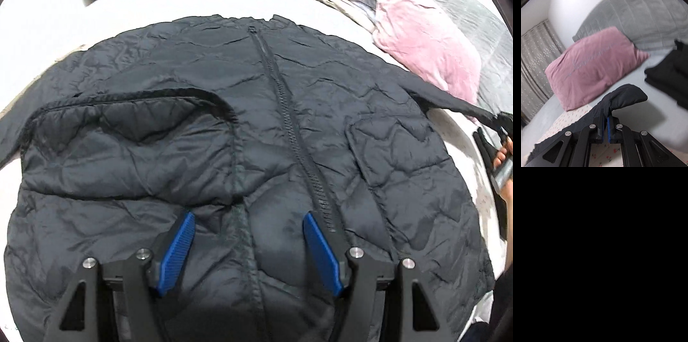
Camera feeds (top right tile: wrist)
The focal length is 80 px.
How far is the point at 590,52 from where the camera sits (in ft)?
1.229

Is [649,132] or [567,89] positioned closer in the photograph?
[649,132]

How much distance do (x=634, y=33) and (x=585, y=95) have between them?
0.539 metres

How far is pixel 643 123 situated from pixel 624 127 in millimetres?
124

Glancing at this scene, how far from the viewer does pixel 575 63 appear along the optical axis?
1.222 ft

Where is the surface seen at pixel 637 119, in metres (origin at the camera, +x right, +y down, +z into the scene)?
(0.086, 0.092, 0.173)

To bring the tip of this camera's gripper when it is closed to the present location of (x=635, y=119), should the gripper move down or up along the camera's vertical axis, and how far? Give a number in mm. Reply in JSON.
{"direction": "down", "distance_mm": 46}

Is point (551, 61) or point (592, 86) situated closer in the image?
point (592, 86)

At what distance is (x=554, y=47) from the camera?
177.6 centimetres

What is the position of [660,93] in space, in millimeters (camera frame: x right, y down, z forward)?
(169, 26, 195)

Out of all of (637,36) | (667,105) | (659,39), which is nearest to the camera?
(667,105)

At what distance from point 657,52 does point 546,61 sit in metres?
2.380

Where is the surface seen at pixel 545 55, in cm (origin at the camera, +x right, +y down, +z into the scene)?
(-165.4, -82.0, 164.5)

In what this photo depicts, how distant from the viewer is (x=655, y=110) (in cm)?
16.3

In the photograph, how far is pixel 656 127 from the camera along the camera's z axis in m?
0.127

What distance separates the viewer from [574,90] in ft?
1.177

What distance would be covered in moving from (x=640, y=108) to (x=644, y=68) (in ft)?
0.758

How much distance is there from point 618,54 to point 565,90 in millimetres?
323

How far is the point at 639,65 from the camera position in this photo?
0.396 meters

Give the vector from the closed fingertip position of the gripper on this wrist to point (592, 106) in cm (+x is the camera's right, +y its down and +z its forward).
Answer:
(-5.3, 5.1, 19.4)

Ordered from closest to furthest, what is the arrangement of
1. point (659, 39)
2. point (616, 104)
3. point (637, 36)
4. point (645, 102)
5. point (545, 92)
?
1. point (616, 104)
2. point (645, 102)
3. point (659, 39)
4. point (637, 36)
5. point (545, 92)

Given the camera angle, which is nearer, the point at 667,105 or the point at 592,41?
the point at 667,105

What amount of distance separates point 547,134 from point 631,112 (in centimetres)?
48.9

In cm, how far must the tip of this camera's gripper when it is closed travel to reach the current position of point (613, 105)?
2.5

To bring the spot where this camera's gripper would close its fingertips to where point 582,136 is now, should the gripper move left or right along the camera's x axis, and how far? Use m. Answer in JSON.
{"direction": "left", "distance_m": 0.023}

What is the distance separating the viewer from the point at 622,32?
1.758 ft

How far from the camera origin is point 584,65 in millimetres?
366
